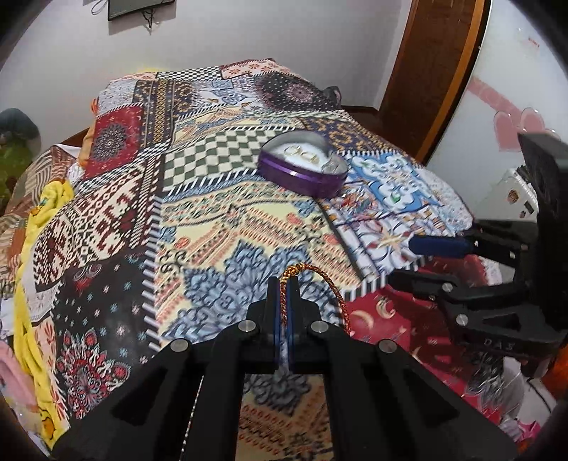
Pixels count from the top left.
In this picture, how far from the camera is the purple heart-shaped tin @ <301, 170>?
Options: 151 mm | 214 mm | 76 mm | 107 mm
214 mm
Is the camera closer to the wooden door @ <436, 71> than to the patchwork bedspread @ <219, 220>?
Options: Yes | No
No
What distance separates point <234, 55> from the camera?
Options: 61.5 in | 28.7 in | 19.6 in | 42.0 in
42.0 in
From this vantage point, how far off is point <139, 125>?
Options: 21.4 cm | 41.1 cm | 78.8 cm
41.1 cm
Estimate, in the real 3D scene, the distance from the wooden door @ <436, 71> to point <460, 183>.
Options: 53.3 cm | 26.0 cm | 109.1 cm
109.1 cm
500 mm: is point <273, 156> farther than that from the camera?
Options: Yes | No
No
